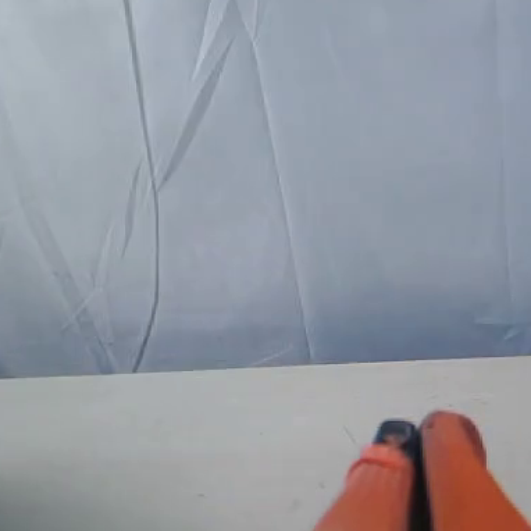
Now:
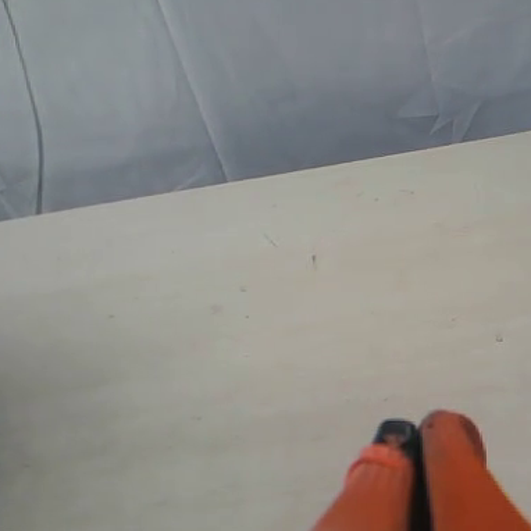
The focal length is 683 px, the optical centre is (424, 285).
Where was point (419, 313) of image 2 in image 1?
out of view
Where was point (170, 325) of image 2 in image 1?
[248, 516]
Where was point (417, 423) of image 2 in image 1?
on the gripper
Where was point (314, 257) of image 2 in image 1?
hidden
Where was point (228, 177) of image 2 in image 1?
[313, 359]
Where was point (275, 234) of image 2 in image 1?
[353, 430]
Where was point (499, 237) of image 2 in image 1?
out of view
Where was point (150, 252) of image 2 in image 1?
[237, 431]
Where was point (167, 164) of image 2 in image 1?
[260, 338]
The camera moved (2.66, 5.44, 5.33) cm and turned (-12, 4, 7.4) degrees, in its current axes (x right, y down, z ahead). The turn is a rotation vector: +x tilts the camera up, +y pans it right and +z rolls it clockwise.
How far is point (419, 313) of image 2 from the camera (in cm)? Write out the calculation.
Match in image 1: out of view, so can't triangulate
Estimated depth ≈ 45.9 cm
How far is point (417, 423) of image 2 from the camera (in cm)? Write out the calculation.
Match in image 1: it moves with the camera, so can't triangulate
Estimated depth ≈ 10.9 cm
